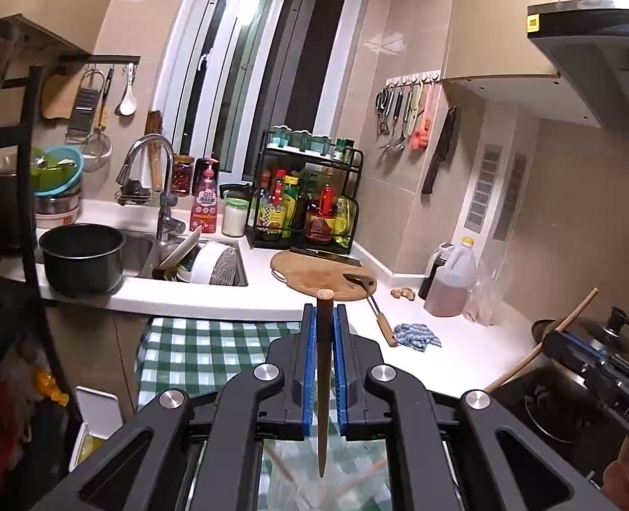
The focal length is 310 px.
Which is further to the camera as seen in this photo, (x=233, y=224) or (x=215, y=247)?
(x=233, y=224)

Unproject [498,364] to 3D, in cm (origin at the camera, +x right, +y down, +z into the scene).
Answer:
(47.4, 29.3, 65.8)

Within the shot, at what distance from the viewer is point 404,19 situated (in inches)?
36.25

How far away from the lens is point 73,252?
0.604 meters

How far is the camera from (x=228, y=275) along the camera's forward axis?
0.862 m

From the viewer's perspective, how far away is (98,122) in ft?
2.887

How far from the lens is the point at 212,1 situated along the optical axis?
36.39 inches

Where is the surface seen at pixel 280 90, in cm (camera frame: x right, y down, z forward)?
(-15.0, -70.1, 116.3)

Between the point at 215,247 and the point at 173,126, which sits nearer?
the point at 215,247

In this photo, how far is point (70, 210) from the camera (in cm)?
85.9

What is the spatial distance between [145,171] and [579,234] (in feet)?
5.189

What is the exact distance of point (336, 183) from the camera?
4.089ft

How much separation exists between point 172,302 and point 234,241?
49.1 centimetres

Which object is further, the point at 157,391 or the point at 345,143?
the point at 345,143

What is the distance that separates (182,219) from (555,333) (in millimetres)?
1140

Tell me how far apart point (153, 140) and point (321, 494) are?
979 mm

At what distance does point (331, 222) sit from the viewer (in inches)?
46.34
